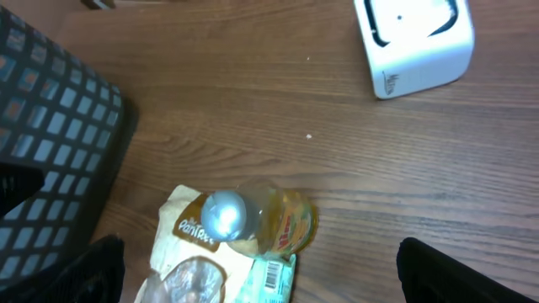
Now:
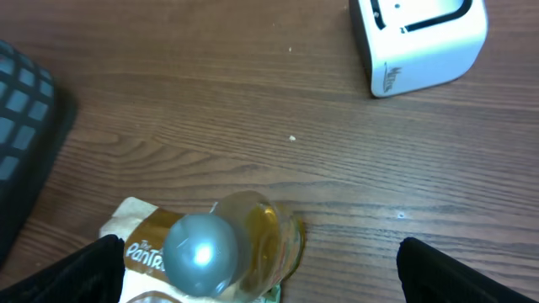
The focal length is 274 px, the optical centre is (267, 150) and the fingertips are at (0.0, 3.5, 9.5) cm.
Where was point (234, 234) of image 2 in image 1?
[245, 204]
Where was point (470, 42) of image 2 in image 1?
[458, 50]
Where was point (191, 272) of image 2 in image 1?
[217, 225]
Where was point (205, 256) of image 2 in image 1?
[227, 216]
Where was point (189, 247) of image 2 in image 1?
[216, 211]
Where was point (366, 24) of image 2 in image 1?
[365, 40]
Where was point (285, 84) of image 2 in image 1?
[304, 90]
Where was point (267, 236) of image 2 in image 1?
[273, 209]
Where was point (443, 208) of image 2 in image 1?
[436, 195]
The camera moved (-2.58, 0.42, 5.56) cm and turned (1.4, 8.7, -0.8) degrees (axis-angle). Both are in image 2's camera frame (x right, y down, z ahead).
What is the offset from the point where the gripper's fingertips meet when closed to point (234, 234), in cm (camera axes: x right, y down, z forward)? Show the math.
Same point in image 1: (245, 204)
Lens distortion: small
With the camera's turn undone = (245, 204) rotated by (-1.4, -8.7, 0.8) degrees = (201, 212)
Parallax in x = 201 - 234 = -33 px
Pixels from centre = 201 - 267 = -66 px
Depth = (focal length * move right - pixels from centre * move ahead) / parallax = (274 * (-2.58) - (-66) * 5.56) / (-33) = (-706.92 - (-366.96)) / (-33) = -339.96 / (-33) = 10.3 cm
Right of the camera = (x - centre x) * depth / focal length = (234 - 267) * 10.3 / 274 = -1.2 cm
Down from the camera = (y - centre y) * depth / focal length = (234 - 150) * 10.3 / 274 = 3.2 cm
From the fingertips = (right, down, depth) - fingertips = (-1.2, 3.2, 10.3) - (0.0, 3.5, 9.5) = (-1.2, -0.3, 0.8) cm
If I closed now, would that point be between the fingertips? maybe
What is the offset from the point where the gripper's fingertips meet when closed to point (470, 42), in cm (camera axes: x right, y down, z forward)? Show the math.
Same point in image 1: (458, 50)
Lens distortion: small
With the camera's turn undone = (458, 50) rotated by (-1.4, -8.7, 0.8) degrees = (402, 68)
Parallax in x = 402 - 470 = -68 px
Pixels from centre = 402 - 267 = 135 px
Depth = (focal length * move right - pixels from centre * move ahead) / parallax = (274 * (-2.58) - 135 * 5.56) / (-68) = (-706.92 - 750.6) / (-68) = -1457.52 / (-68) = 21.4 cm
Right of the camera ≈ 16.1 cm
Down from the camera ≈ -8.6 cm
From the fingertips = (right, down, depth) - fingertips = (16.1, -8.6, 21.4) - (0.0, 3.5, 9.5) = (16.1, -12.1, 11.9) cm
If I closed now, would that point be between the fingertips? no
